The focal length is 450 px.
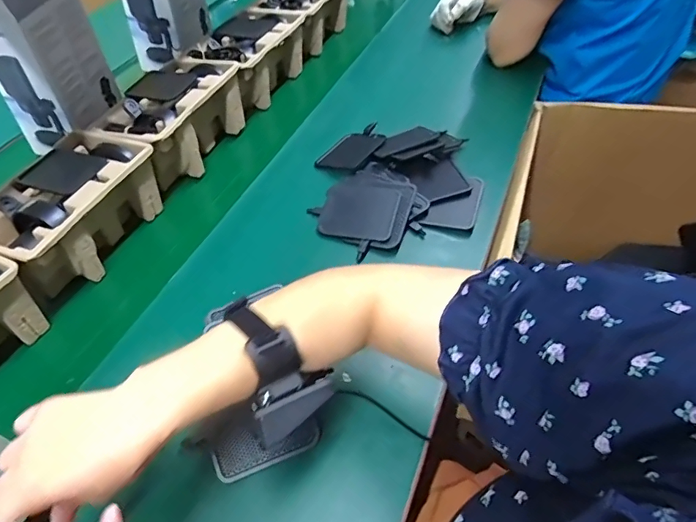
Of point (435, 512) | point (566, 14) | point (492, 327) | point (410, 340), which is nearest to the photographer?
point (492, 327)

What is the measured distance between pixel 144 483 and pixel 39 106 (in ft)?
2.04

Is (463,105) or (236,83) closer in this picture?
(236,83)

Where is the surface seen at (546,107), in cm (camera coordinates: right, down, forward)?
(29.1, -23.0, 72.3)

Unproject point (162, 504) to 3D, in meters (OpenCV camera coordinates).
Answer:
(-0.167, 0.219, 0.376)

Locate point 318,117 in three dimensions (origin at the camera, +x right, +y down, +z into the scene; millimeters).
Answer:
(-67, -305, 956)

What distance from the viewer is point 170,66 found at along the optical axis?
729mm

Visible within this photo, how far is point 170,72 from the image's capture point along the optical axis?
726mm

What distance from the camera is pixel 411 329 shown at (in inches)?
13.19

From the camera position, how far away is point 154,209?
0.62 m

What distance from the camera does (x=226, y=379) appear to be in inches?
11.78

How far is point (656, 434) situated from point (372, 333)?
7.19 inches

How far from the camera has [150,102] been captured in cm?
66.6

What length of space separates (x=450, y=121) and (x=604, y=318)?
84.8 centimetres

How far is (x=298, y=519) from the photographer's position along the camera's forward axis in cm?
41.0

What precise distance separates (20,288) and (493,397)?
1.571 ft

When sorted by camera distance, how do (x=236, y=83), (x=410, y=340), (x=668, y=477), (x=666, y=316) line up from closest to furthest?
(x=668, y=477) < (x=666, y=316) < (x=410, y=340) < (x=236, y=83)

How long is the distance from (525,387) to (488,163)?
33.28 inches

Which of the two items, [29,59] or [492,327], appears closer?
[492,327]

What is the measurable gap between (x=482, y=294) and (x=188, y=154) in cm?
52.0

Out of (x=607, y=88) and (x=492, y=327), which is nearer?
(x=492, y=327)

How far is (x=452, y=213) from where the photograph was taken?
0.61m

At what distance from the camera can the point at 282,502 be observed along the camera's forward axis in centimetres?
41.5
